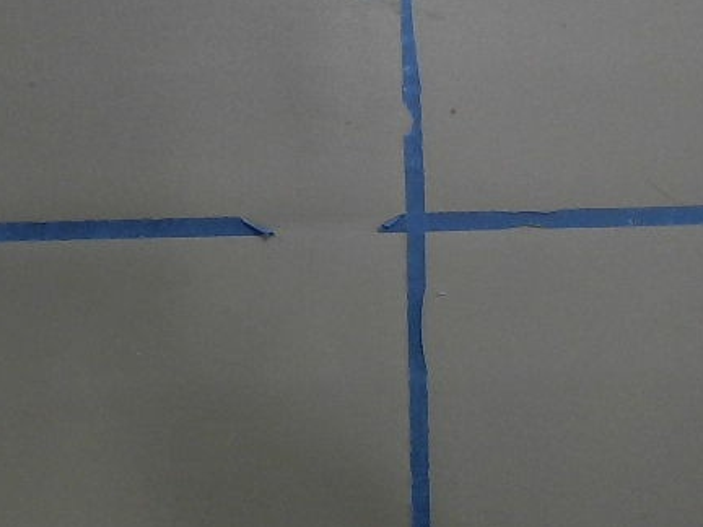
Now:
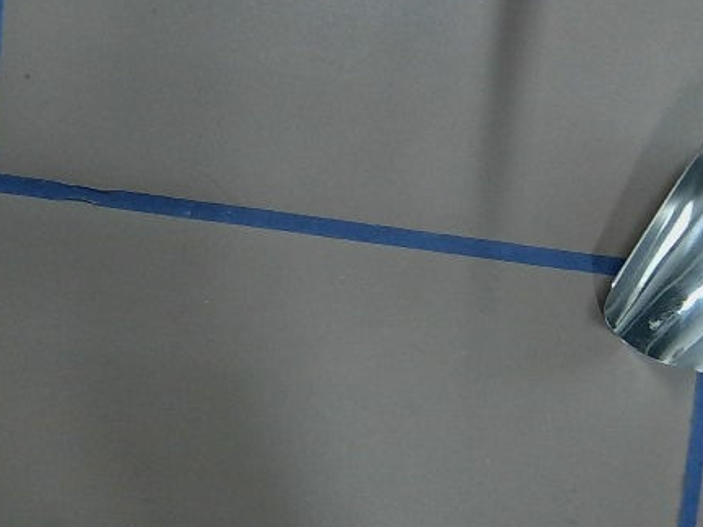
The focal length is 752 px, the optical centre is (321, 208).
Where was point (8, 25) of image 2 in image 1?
[425, 63]
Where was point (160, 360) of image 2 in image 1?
[631, 372]
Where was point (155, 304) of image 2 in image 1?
[616, 317]
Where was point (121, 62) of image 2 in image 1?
[541, 82]
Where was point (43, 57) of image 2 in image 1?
[464, 89]
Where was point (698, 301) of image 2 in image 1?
out of view
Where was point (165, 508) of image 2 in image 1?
[661, 519]
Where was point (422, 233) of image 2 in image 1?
out of view
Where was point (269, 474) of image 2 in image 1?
out of view
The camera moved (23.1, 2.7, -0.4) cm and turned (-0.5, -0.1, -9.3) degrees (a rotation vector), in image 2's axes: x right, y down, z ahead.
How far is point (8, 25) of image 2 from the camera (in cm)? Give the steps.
In image 1: (425, 63)
Lens distortion: small
Without the rotation = (425, 63) rotated by (0.5, 0.1, 9.3) degrees = (449, 75)
Shift in x = 449 − 8 = 441 px
Pixels from centre = 449 − 321 = 128 px
Depth = (focal length × move right − pixels from centre × move ahead) / shift = (752 × 23.1 − 128 × (-0.4)) / 441 = (17371.2 − (-51.2)) / 441 = 17422.4 / 441 = 39.5 cm
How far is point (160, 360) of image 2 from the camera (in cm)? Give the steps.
In image 1: (631, 372)
Lens distortion: small
Without the rotation = (631, 372) rotated by (0.5, 0.1, 9.3) degrees = (602, 413)
Shift in x = 602 − 160 = 442 px
Pixels from centre = 602 − 321 = 281 px
Depth = (focal length × move right − pixels from centre × move ahead) / shift = (752 × 23.1 − 281 × (-0.4)) / 442 = (17371.2 − (-112.4)) / 442 = 17483.6 / 442 = 39.6 cm
